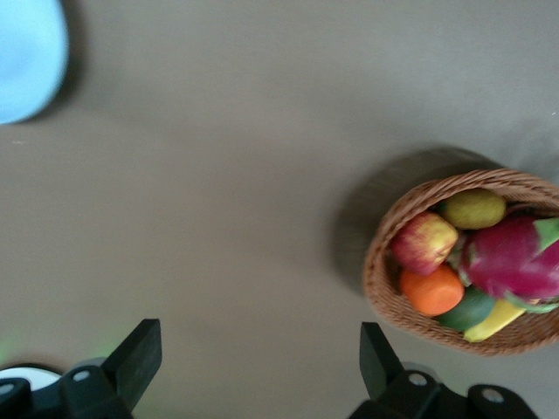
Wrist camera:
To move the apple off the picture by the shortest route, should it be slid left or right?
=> right
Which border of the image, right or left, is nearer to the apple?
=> right
